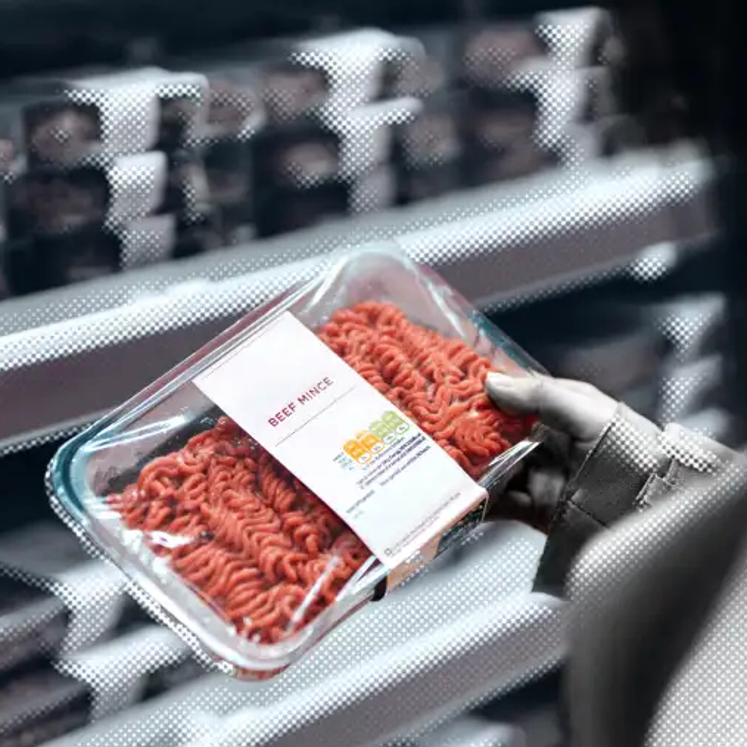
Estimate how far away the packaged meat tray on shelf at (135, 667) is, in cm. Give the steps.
Edges: (91, 713), (198, 660)
Physical size ≈ 7.0 cm
Size in pixels = √((198 - 91)² + (713 - 660)²) = 119 px
Focal length ≈ 2830 px
Distance from the camera = focal length · physical size / size in pixels = 2830 · 7.0 / 119 = 166.5 cm
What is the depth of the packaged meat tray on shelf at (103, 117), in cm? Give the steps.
Edges: (26, 126), (208, 107)
Physical size ≈ 10.1 cm
Size in pixels = √((208 - 26)² + (126 - 107)²) = 183 px
Distance from the camera = focal length · physical size / size in pixels = 2830 · 10.1 / 183 = 156.2 cm
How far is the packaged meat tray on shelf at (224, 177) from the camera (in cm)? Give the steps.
Edges: (226, 138), (225, 207)
Physical size ≈ 4.0 cm
Size in pixels = √((226 - 225)² + (207 - 138)²) = 69 px
Distance from the camera = focal length · physical size / size in pixels = 2830 · 4.0 / 69 = 164.1 cm
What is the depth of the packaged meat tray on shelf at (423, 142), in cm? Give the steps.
Edges: (426, 99), (433, 197)
Physical size ≈ 6.3 cm
Size in pixels = √((433 - 426)² + (197 - 99)²) = 98 px
Distance from the camera = focal length · physical size / size in pixels = 2830 · 6.3 / 98 = 181.9 cm
